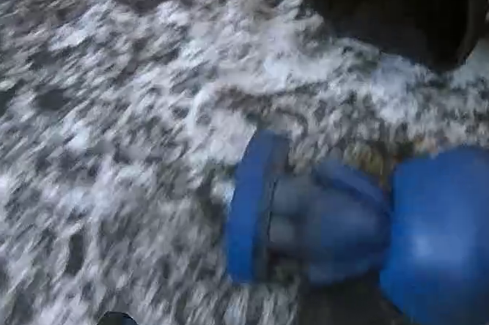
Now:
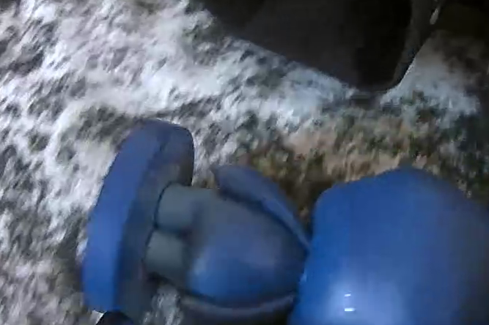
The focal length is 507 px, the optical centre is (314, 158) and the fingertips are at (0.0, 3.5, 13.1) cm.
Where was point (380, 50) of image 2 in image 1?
[450, 44]
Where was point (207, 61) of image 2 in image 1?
[315, 55]
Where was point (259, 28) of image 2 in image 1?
[356, 27]
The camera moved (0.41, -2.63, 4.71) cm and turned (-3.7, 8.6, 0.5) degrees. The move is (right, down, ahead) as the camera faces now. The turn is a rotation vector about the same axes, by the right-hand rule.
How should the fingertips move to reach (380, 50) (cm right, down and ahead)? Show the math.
Same point in image 1: (450, 44)
Lens distortion: too large to triangulate
Estimated depth ~ 13.4 cm
Right of the camera = (x - centre x) * depth / focal length = (380 - 314) * 13.4 / 507 = 1.7 cm
Down from the camera = (y - centre y) * depth / focal length = (50 - 158) * 13.4 / 507 = -2.9 cm
Offset = (right, down, depth) - fingertips = (1.7, -2.9, 13.4) - (0.0, 3.5, 13.1) = (1.7, -6.4, 0.3) cm
Between the fingers? no
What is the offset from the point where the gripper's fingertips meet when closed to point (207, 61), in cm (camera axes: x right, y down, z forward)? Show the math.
Same point in image 1: (315, 55)
Lens distortion: small
With the camera's turn undone = (315, 55) rotated by (3.7, -8.6, -0.5) degrees = (237, 19)
Parallax in y = 19 - 61 = -42 px
Pixels from centre = 19 - 158 = -139 px
Depth = (focal length * move down - pixels from centre * move ahead) / parallax = (507 * (-2.63) - (-139) * 4.71) / (-42) = (-1333.41 - (-654.69)) / (-42) = -678.72 / (-42) = 16.2 cm
Right of the camera ~ -3.5 cm
Down from the camera ~ -3.2 cm
Offset = (right, down, depth) - fingertips = (-3.5, -3.2, 16.2) - (0.0, 3.5, 13.1) = (-3.5, -6.7, 3.1) cm
Between the fingers? no
